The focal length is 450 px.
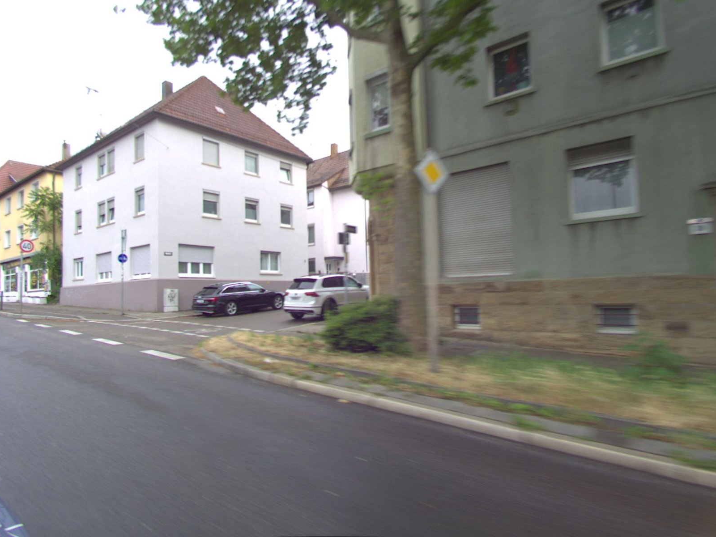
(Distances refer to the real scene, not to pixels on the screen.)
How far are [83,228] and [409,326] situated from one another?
27282 millimetres

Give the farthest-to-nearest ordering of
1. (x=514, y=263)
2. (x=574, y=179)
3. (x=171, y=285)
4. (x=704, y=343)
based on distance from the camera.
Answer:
1. (x=171, y=285)
2. (x=514, y=263)
3. (x=574, y=179)
4. (x=704, y=343)

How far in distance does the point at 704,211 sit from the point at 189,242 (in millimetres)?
20448

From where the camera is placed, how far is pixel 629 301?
940cm

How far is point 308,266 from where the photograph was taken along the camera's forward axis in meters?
29.4

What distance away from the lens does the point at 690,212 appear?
8.89m

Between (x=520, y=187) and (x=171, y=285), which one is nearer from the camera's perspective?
(x=520, y=187)

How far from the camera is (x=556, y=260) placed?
1029cm

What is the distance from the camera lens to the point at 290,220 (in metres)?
29.5

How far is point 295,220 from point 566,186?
2049 cm

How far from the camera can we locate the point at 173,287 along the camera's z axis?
21494 millimetres

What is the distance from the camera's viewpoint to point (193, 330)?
1454 centimetres

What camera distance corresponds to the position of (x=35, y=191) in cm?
2897

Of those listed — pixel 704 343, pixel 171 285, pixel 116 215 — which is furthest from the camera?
pixel 116 215

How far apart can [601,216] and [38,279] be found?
120ft

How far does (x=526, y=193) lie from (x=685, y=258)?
10.8 feet

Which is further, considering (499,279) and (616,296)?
(499,279)

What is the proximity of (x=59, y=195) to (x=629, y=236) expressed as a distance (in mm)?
35152

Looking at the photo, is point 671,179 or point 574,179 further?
point 574,179

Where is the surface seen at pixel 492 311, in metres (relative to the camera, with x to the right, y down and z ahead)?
(3.26, 1.02, 11.09)

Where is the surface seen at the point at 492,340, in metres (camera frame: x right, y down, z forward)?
(3.25, 1.70, 11.06)

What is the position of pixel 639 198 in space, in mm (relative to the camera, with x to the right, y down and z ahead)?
(5775, -1390, 9549)

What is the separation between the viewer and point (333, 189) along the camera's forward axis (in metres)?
36.2
